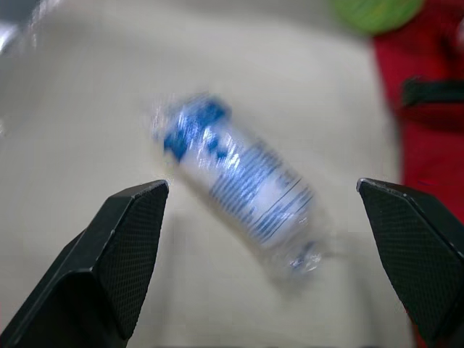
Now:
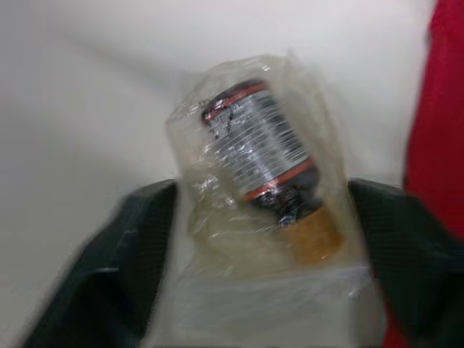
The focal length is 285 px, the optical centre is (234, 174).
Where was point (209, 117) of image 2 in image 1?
moved
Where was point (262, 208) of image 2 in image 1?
moved
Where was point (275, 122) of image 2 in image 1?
moved
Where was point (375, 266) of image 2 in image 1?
on the gripper
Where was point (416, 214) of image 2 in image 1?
on the gripper
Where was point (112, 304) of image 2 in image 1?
on the gripper
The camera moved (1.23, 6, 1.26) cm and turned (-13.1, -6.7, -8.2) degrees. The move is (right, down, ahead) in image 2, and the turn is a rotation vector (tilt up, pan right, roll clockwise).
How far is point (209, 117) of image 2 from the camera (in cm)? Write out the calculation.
In image 1: it moved, so can't triangulate
Depth: about 9.6 cm
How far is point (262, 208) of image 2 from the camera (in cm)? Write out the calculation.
In image 1: it moved, so can't triangulate
Depth: about 8.8 cm
